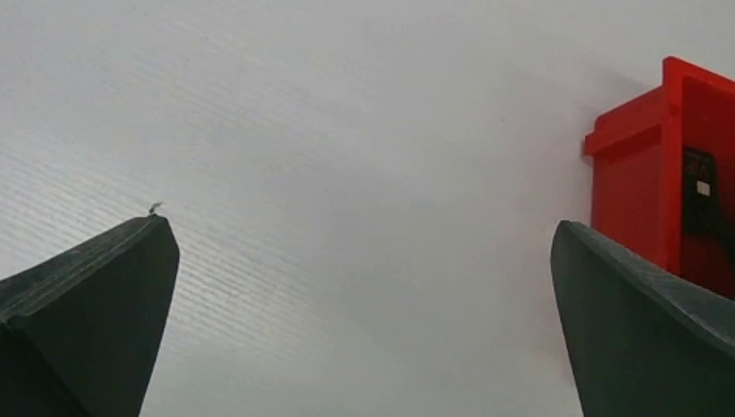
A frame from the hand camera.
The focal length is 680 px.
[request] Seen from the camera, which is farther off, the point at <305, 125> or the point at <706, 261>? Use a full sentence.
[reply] For the point at <305, 125> versus the point at <706, 261>, the deeper object is the point at <706, 261>.
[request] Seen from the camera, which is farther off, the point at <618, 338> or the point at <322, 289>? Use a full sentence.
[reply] For the point at <618, 338> versus the point at <322, 289>, the deeper object is the point at <322, 289>.
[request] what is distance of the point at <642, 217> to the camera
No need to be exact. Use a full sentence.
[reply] The point at <642, 217> has a depth from the camera of 37 cm.
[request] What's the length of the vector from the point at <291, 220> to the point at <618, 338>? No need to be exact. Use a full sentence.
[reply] The 3D distance between the point at <291, 220> and the point at <618, 338> comes to 27 cm.
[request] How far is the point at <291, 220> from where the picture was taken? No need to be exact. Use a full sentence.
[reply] The depth of the point at <291, 220> is 36 cm.
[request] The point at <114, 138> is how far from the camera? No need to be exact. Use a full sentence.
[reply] From where the picture was taken, the point at <114, 138> is about 34 cm away.
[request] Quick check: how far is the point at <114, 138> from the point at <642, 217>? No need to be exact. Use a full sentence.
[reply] Between the point at <114, 138> and the point at <642, 217>, the distance is 28 cm.
